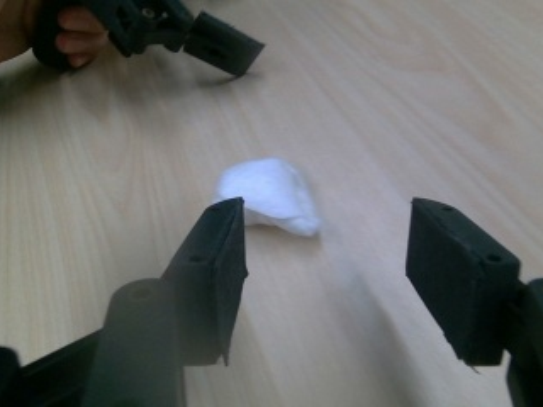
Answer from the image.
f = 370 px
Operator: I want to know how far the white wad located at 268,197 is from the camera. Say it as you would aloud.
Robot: Fifteen centimetres.
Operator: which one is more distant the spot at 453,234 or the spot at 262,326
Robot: The spot at 262,326.
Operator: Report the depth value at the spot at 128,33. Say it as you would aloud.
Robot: Eighteen centimetres.
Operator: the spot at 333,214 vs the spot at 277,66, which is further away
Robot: The spot at 277,66.
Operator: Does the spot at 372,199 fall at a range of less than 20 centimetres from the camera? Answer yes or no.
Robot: Yes.
